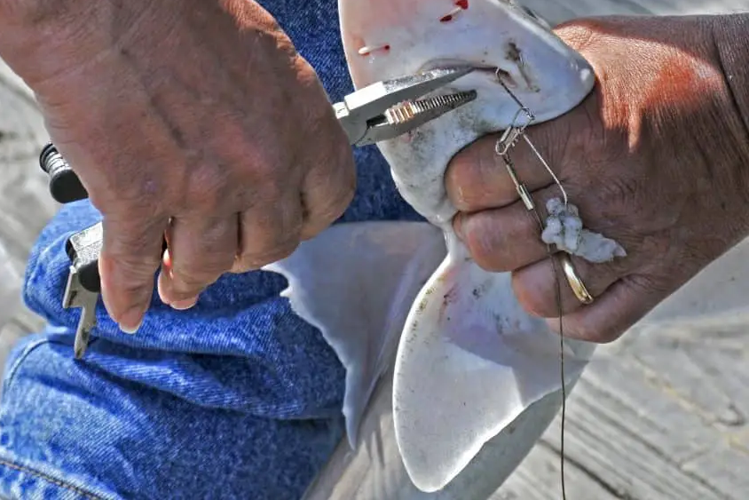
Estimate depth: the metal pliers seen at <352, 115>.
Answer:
Looks like 0.545 m.
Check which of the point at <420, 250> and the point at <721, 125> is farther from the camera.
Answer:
The point at <420, 250> is the more distant one.
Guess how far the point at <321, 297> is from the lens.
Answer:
Looks like 0.663 m.
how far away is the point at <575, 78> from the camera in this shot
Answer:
I'd estimate 0.566 m.
